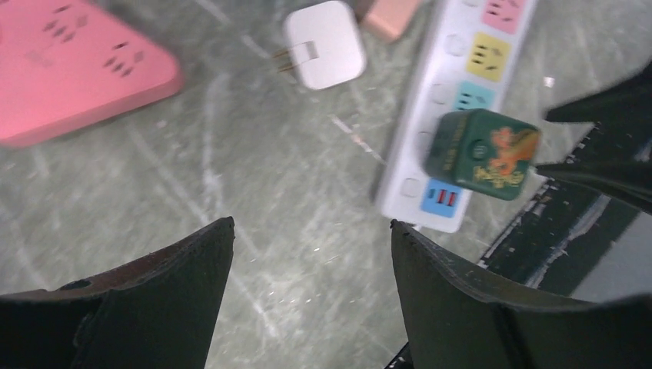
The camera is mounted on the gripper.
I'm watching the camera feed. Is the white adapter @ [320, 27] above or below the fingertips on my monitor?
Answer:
above
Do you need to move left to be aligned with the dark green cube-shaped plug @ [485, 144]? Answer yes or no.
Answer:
no
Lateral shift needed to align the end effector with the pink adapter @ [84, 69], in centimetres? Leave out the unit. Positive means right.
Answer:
-16.4
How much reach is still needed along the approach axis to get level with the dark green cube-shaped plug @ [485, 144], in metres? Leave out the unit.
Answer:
0.086
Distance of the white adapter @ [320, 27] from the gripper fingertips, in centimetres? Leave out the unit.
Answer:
19.2
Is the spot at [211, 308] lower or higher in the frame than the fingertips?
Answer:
lower
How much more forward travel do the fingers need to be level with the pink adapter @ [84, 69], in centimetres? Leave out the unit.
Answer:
12.6
